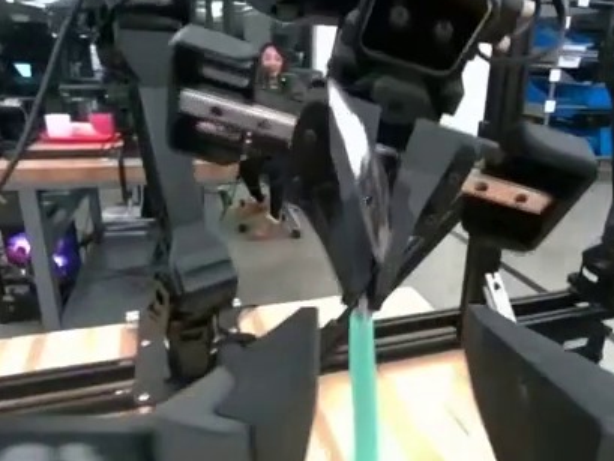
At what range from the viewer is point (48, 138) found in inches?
81.08

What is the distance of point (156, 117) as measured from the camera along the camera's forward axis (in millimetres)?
483

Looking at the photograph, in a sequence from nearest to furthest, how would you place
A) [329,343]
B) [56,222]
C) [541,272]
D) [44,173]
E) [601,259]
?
[329,343], [601,259], [44,173], [56,222], [541,272]

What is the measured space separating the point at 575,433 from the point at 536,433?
1.1 cm

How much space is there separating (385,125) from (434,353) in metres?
0.483

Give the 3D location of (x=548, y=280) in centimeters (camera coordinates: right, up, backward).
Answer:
(145.9, -29.9, -280.3)

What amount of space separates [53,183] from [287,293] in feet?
4.240

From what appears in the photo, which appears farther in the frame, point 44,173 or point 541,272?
point 541,272

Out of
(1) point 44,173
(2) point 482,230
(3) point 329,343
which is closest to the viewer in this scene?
(2) point 482,230

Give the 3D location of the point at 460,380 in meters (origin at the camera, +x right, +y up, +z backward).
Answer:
(0.185, -0.181, -0.567)

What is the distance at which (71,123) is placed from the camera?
2126 mm

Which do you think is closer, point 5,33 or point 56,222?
point 56,222

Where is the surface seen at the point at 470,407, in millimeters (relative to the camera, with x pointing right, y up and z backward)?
(182, -197, -520)

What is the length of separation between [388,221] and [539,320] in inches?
23.20

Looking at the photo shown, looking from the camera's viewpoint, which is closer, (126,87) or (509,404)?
(509,404)

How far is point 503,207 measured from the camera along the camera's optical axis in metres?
0.231

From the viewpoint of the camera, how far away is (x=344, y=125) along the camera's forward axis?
0.178 metres

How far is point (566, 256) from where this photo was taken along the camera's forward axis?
3138 mm

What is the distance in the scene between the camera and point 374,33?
0.639 ft

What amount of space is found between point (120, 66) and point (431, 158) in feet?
1.252

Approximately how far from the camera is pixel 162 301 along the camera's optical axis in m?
0.518

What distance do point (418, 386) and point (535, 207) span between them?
391 millimetres

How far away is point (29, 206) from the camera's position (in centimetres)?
174.4
